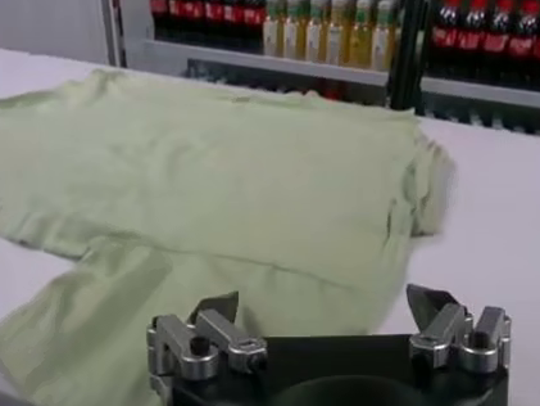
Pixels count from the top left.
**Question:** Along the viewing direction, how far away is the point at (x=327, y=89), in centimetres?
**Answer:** around 157.8 centimetres

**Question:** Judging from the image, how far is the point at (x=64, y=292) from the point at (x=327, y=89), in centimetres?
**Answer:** around 141.9 centimetres

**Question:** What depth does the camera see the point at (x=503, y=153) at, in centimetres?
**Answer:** around 52.2 centimetres

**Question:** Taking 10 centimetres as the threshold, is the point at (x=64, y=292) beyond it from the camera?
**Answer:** yes

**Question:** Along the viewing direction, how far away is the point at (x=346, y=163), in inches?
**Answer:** around 18.9 inches

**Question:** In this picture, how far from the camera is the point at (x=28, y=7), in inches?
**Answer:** around 98.1 inches

